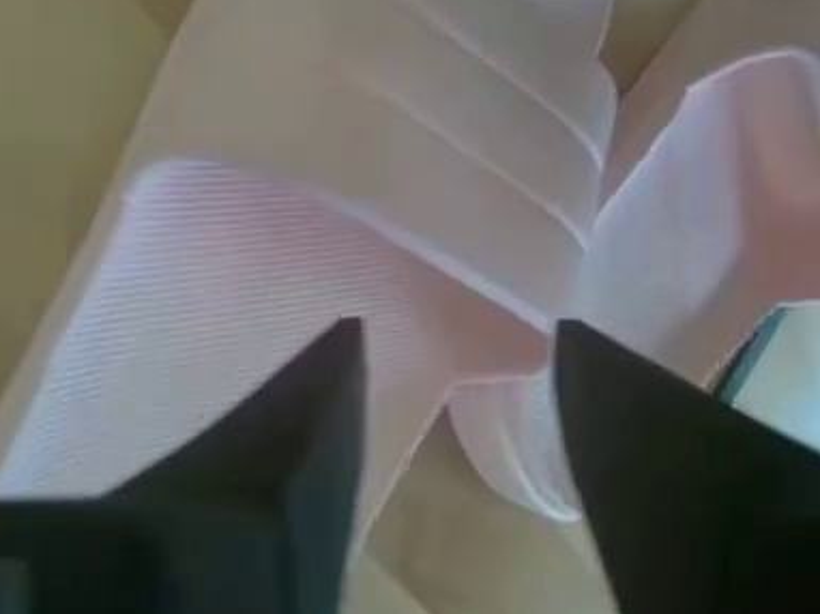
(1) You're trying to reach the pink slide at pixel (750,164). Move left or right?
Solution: right
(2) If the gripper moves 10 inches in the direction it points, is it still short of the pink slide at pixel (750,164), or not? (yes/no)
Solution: No.
